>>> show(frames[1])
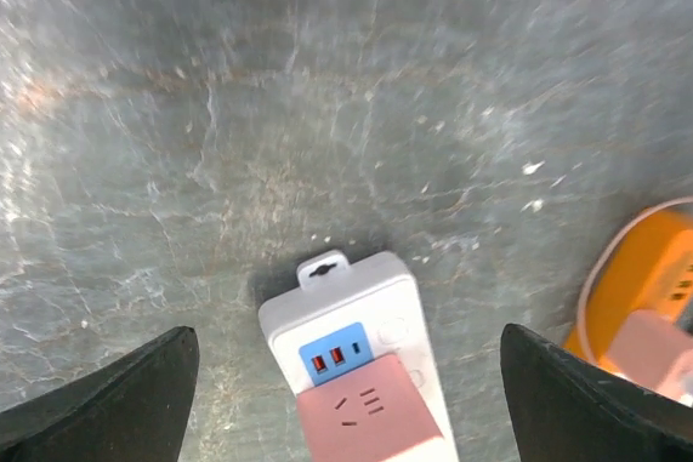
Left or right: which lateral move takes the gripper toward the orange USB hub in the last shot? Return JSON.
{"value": "right"}

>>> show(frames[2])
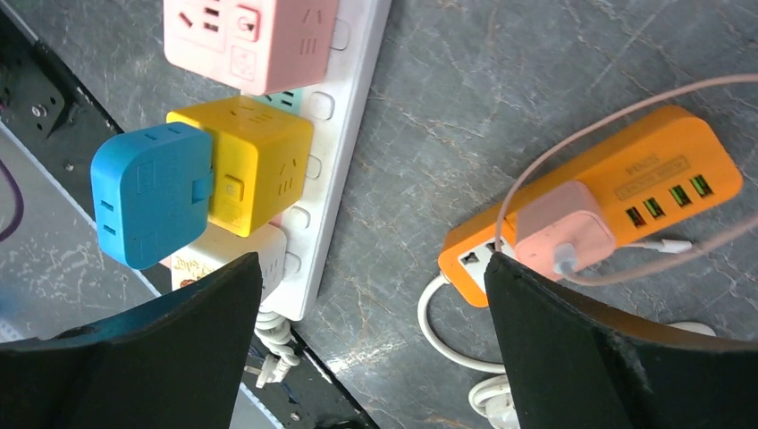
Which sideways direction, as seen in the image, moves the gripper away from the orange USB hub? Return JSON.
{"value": "left"}

